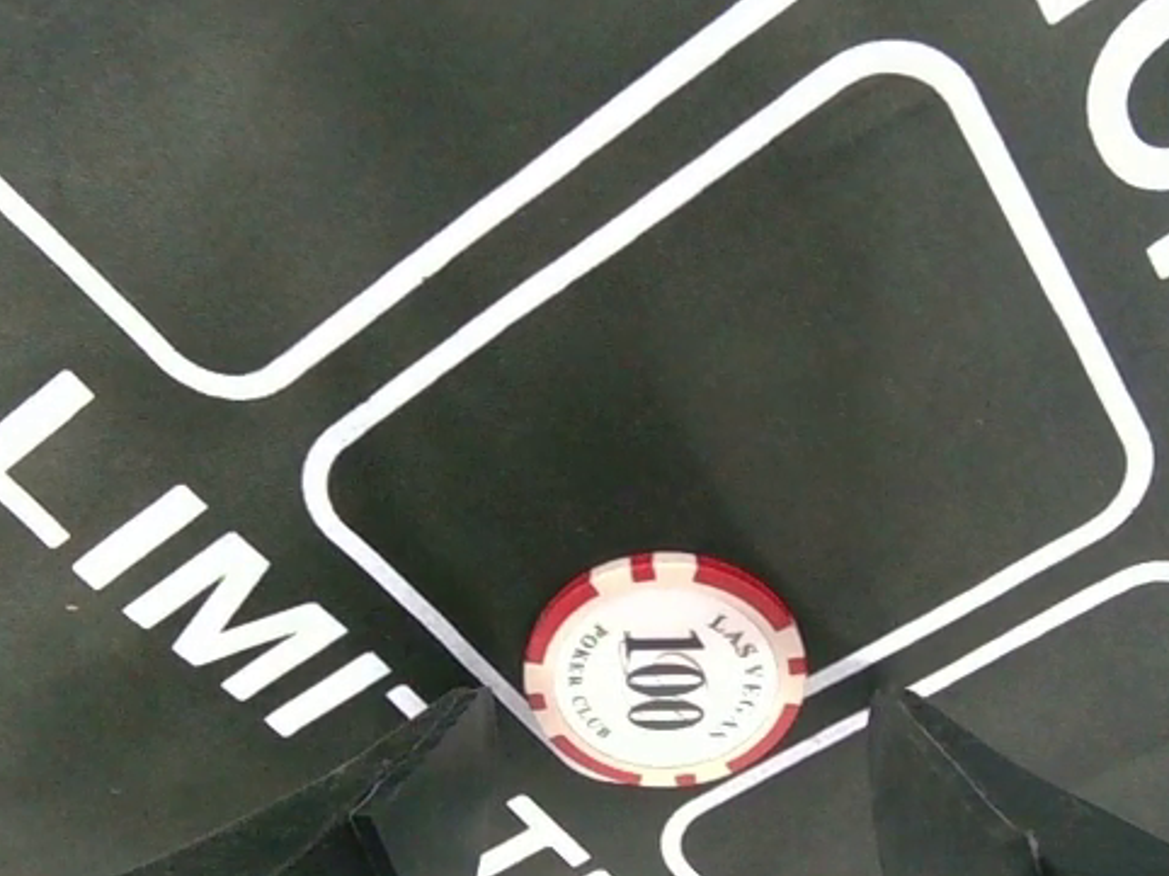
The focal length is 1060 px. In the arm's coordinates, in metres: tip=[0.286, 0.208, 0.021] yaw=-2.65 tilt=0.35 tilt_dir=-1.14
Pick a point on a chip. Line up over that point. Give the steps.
Chip: pixel (665, 649)
Where the gripper would land: (679, 699)
Error right in the picture ≈ -0.001 m
Error up in the picture ≈ 0.009 m
Picture right, in the arm's axes = (cos(yaw), sin(yaw)) = (cos(-2.65), sin(-2.65)) = (-0.882, -0.472)
Picture up, in the arm's axes = (-sin(yaw), cos(yaw)) = (0.472, -0.882)
Move = error right × picture right + error up × picture up = -0.001 × (-0.882, -0.472) + 0.009 × (0.472, -0.882) = (0.005, -0.007) m
New position = tip + move = (0.286, 0.208) + (0.005, -0.007) = (0.291, 0.201) m
Distance to move = √(0.005² + (-0.007)²) = 0.009 m
Lined up already (within 0.02 m)? 0.009 < 0.02, so yes
